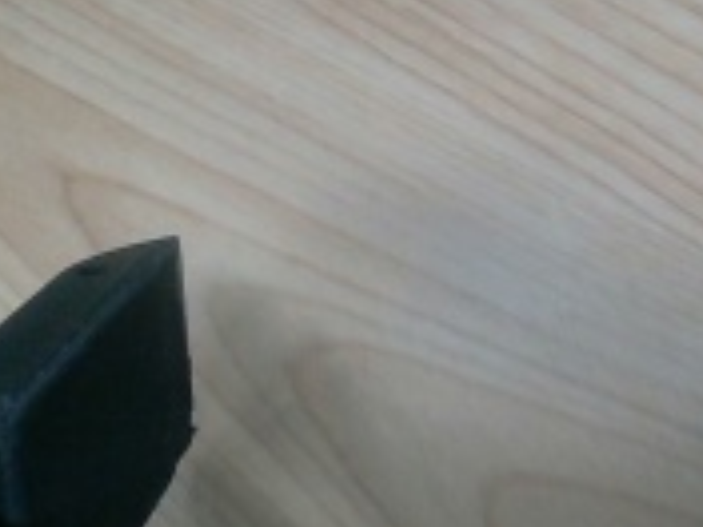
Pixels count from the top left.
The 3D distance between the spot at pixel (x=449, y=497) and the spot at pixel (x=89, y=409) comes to 4.8 centimeters.
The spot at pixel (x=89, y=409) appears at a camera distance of 7.2 centimeters.
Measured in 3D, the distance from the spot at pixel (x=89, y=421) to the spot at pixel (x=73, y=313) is 0.9 centimeters.
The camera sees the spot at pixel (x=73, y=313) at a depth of 7.5 centimeters.
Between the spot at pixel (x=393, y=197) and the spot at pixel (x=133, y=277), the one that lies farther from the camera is the spot at pixel (x=393, y=197).
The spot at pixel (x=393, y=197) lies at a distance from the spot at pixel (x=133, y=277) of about 5.1 centimeters.
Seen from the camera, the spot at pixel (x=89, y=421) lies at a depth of 7.2 centimeters.
